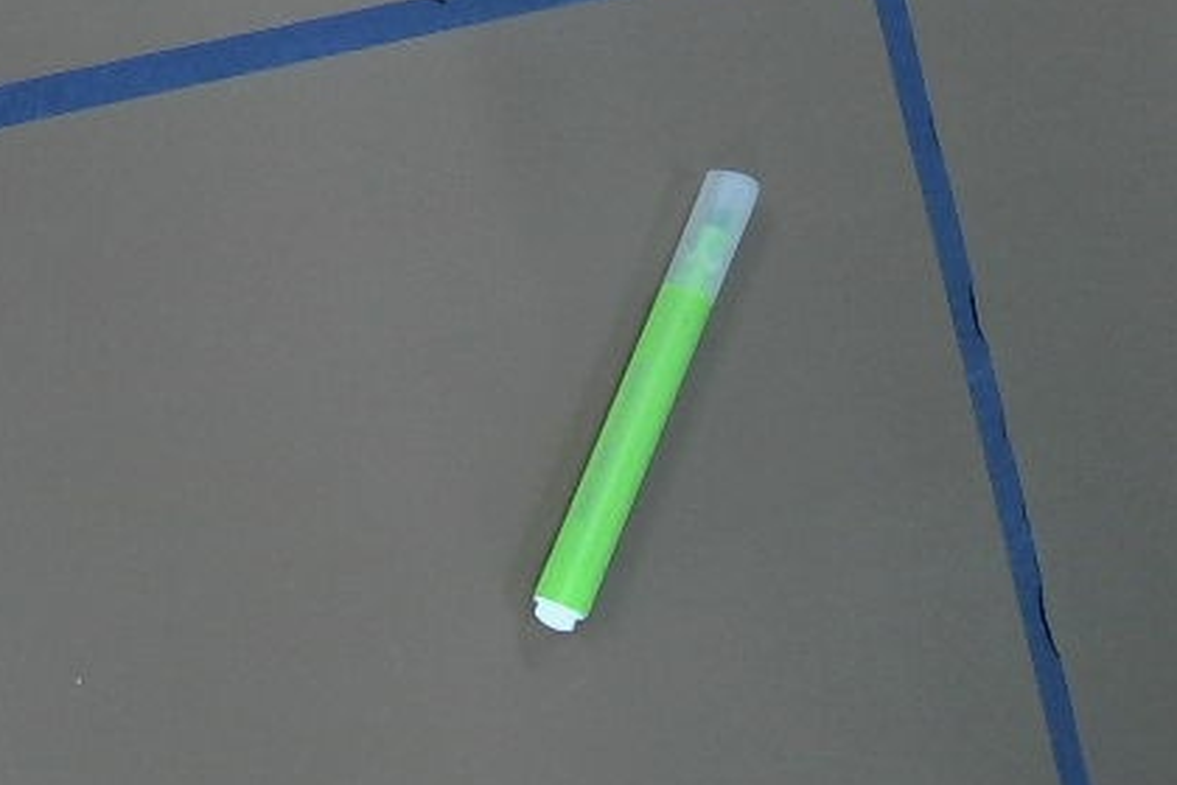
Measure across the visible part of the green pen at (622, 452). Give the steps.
Physical span: about 13.4 cm
Edge pixels: (552, 626), (736, 171)
Apparent span = sqrt((736 - 552)^2 + (626 - 171)^2) = 491 px
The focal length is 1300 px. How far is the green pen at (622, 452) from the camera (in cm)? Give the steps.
Distance = focal length * physical span / apparent span = 1300 * 13.4 / 491 = 35.5 cm
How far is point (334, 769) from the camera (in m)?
0.345
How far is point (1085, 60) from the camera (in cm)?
39.8
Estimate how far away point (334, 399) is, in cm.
34.2
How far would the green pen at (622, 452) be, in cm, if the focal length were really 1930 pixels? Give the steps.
Distance = focal length * physical span / apparent span = 1930 * 13.4 / 491 = 52.7 cm
